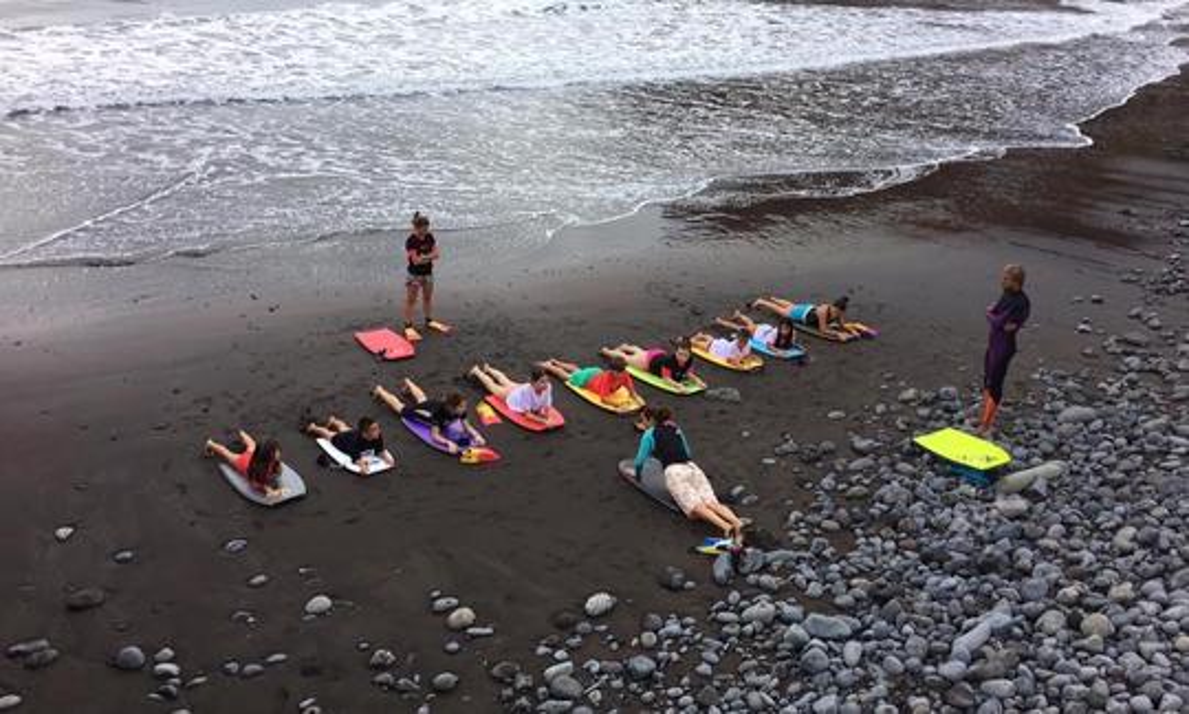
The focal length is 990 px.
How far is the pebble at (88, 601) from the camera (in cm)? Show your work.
Opposite edges: (65, 604), (105, 595)
Actual span: about 39.8 cm
Span in the image = sqrt((105 - 65)^2 + (604 - 595)^2) = 41 px
Distance = focal length * actual span / span in the image = 990 * 39.8 / 41 = 961.0 cm
